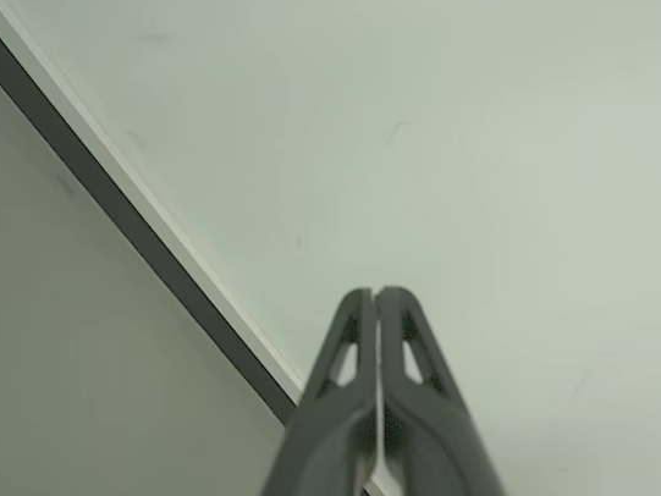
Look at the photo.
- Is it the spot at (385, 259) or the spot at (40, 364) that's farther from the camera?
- The spot at (385, 259).
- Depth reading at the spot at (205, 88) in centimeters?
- Around 64 centimeters.
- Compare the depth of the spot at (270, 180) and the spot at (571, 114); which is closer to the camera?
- The spot at (571, 114).
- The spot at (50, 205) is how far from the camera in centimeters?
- Around 68 centimeters.
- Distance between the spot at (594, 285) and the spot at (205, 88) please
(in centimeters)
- Around 50 centimeters.
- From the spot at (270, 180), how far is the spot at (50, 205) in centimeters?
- Around 25 centimeters.
